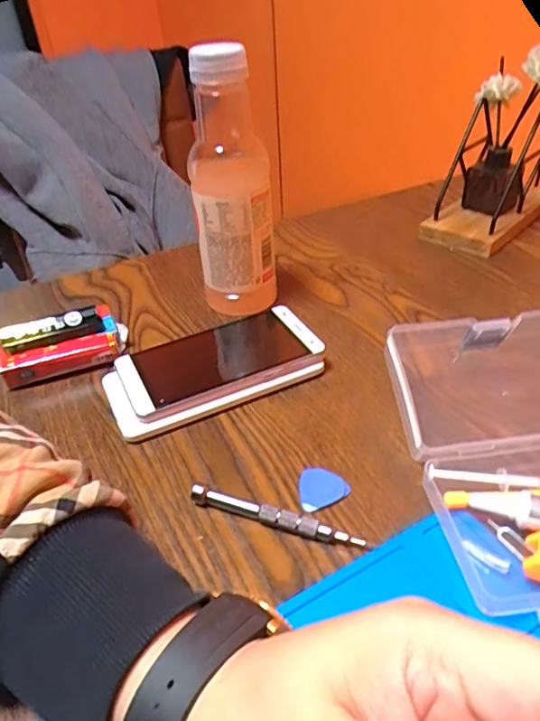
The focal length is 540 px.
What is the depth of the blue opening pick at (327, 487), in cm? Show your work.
Edges: (298, 490), (350, 490)
Actual size across the line of sight ≈ 3.1 cm
Apparent size = 350 − 298 = 52 px
Distance = focal length × actual size / apparent size = 540 × 3.1 / 52 = 32.2 cm
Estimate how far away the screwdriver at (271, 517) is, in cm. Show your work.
Edges: (191, 492), (371, 547)
Actual size across the line of sight ≈ 10.4 cm
Apparent size = √((371 − 191)² + (547 − 492)²) = 188 px
Distance = focal length × actual size / apparent size = 540 × 10.4 / 188 = 29.9 cm
